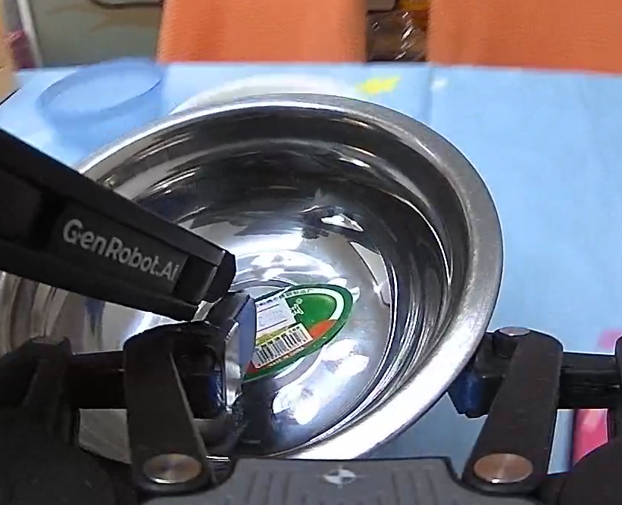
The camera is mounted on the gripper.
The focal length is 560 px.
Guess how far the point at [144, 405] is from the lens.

7.5 cm

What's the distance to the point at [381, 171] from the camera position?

16.2 cm

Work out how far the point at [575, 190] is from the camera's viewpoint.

30.4 cm

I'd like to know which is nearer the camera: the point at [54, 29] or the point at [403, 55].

the point at [403, 55]

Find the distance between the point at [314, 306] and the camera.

16.2 cm

